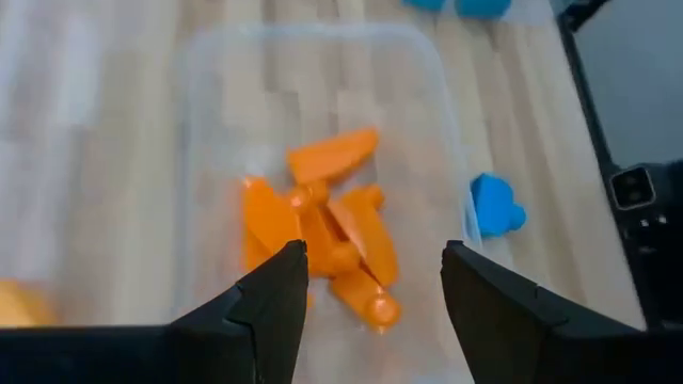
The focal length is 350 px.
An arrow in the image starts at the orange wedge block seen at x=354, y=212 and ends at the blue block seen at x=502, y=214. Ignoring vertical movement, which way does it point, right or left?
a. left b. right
b. right
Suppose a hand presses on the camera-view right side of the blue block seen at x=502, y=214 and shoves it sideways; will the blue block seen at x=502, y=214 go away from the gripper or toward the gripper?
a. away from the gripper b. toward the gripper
b. toward the gripper
